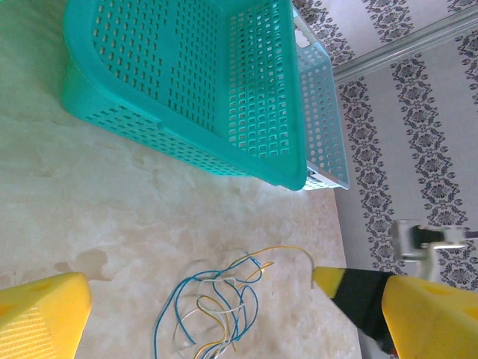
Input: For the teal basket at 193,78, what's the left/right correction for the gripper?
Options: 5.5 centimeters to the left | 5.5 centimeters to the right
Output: 5.5 centimeters to the left
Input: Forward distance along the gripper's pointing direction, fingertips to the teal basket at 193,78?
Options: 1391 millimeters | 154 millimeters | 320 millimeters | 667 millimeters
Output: 320 millimeters
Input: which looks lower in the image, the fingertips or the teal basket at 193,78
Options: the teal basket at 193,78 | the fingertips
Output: the fingertips
